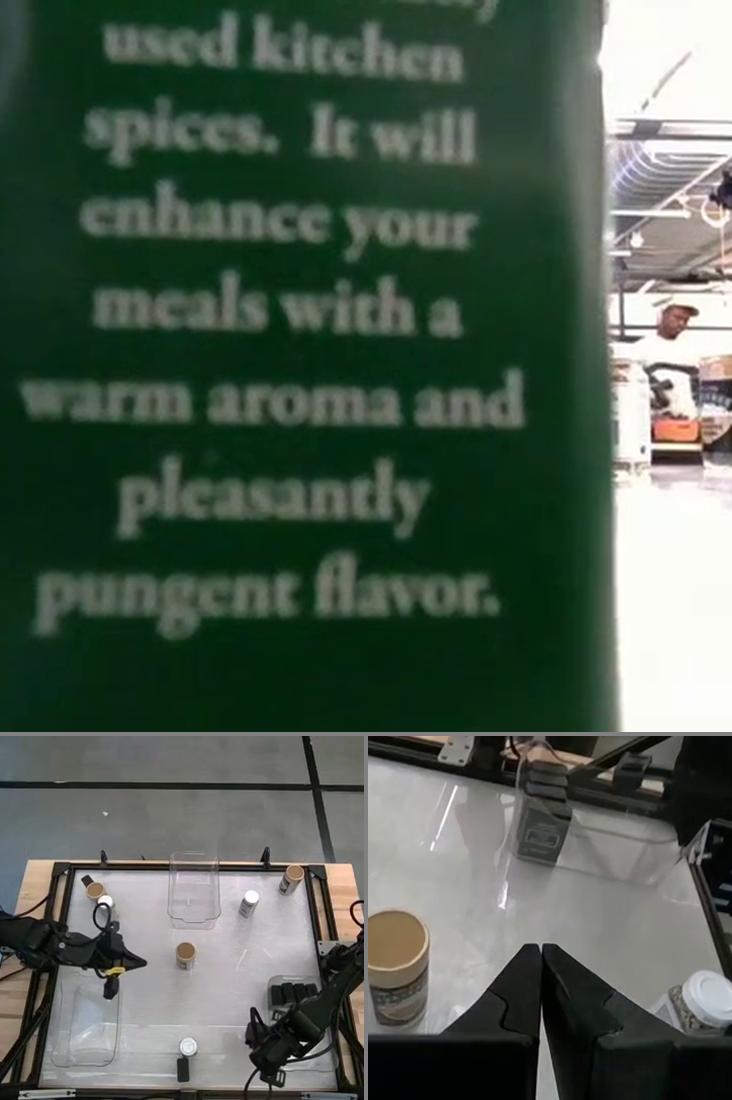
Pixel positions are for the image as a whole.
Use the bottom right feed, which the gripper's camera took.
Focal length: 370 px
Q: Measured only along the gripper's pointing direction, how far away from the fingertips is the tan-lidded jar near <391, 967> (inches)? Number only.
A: 5.8
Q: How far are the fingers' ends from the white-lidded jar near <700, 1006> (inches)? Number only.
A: 9.2
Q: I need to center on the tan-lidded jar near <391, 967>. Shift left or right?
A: left
